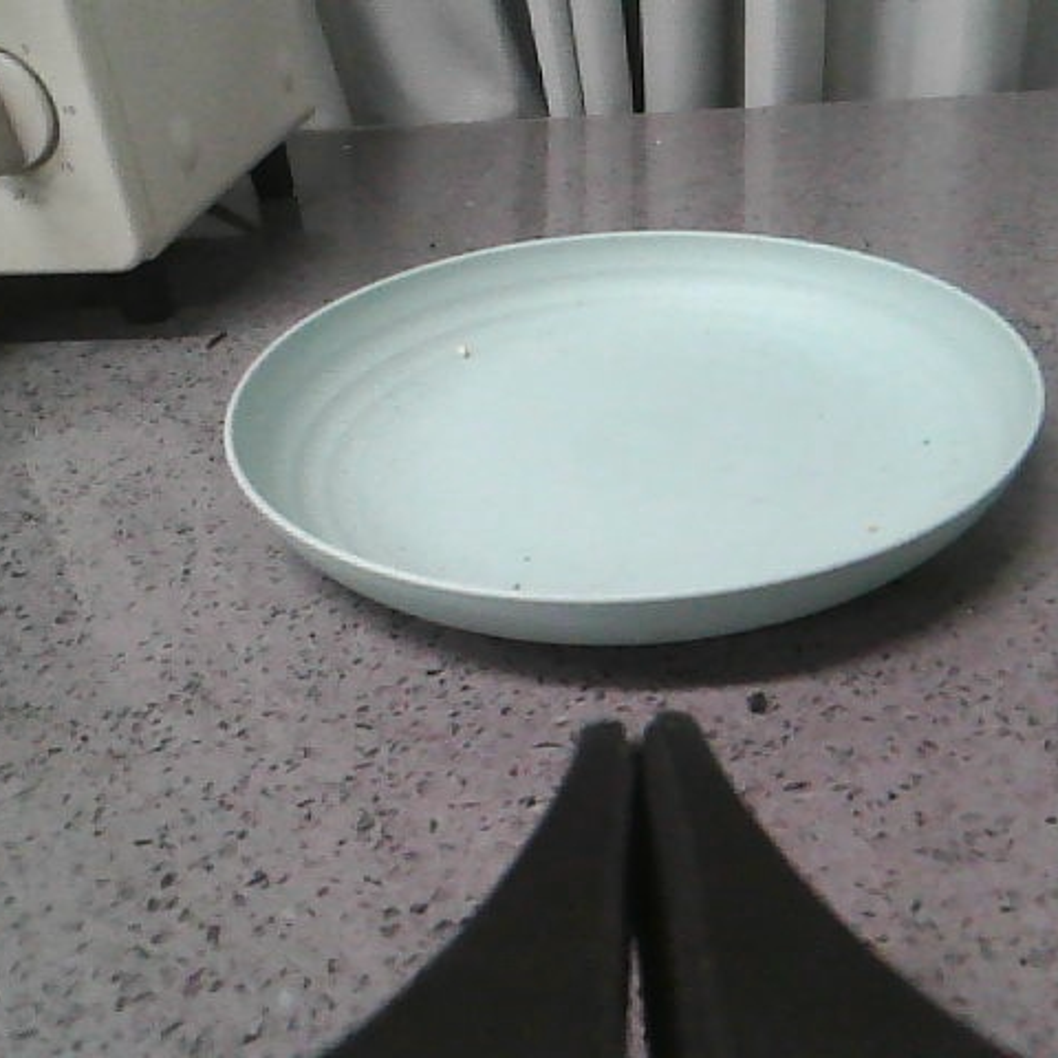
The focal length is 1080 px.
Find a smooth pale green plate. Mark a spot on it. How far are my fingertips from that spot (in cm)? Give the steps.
Where the fingertips would meet: at (654, 799), depth: about 11.7 cm
Smooth pale green plate: at (635, 435), depth: about 29.6 cm
Ahead = object depth - fingertip depth = 29.6 - 11.7 = 17.9 cm
Right of the fingertips: about -0.4 cm
Down from the fingertips: about -5.1 cm
Distance = sqrt(ahead^2 + right^2 + down^2) = sqrt(17.9^2 + (-0.4)^2 + (-5.1)^2) = 18.6 cm
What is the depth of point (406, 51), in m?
0.65
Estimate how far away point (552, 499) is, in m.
0.27
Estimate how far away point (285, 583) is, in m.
0.25
